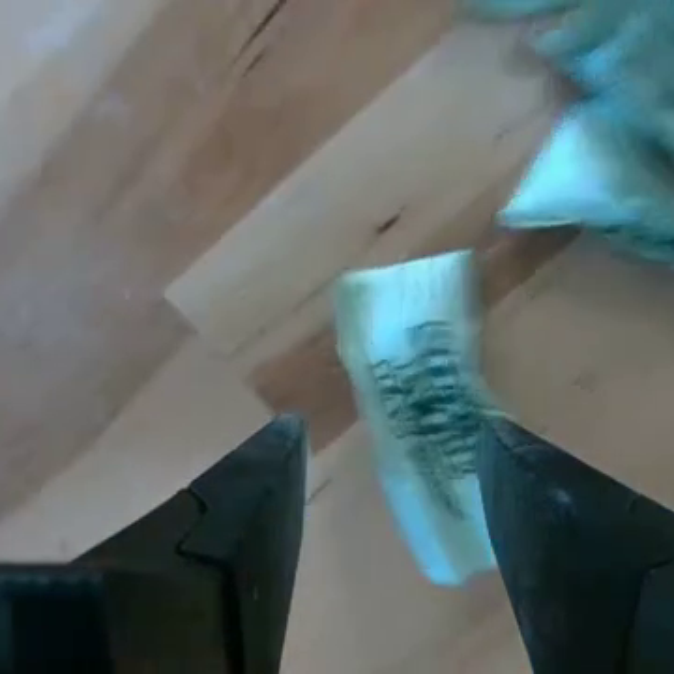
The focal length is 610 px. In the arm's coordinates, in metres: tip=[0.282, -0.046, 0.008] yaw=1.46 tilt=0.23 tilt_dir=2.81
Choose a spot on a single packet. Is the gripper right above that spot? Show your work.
Single packet: pixel (439, 534)
Spot straight below the gripper: (396, 439)
Gap right in the image ≈ 0.008 m
Gap up in the image ≈ -0.018 m
Image right, in the arm's axes = (cos(yaw), sin(yaw)) = (cos(1.46), sin(1.46)) = (0.111, 0.994)
Image up, in the arm's axes = (-sin(yaw), cos(yaw)) = (-0.994, 0.111)
Move = gap right × image right + gap up × image up = 0.008 × (0.111, 0.994) + (-0.018) × (-0.994, 0.111) = (0.019, 0.006) m
Goal = tip + move = (0.282, -0.046) + (0.019, 0.006) = (0.301, -0.040) m
Length of the move = √(0.019² + 0.006²) = 0.01992 m
Lined up (within 0.02 m)? 0.01992 < 0.02, so yes
